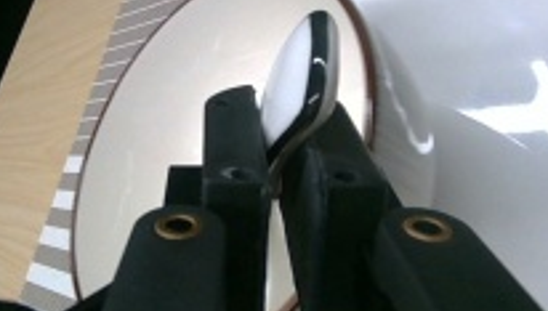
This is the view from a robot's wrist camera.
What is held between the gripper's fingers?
A shiny, spoon-like object
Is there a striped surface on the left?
Yes, there is a grey and white striped surface on the left.
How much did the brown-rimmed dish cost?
Can't tell from the photo
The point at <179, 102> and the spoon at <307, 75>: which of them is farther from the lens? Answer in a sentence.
It's the point at <179, 102>.
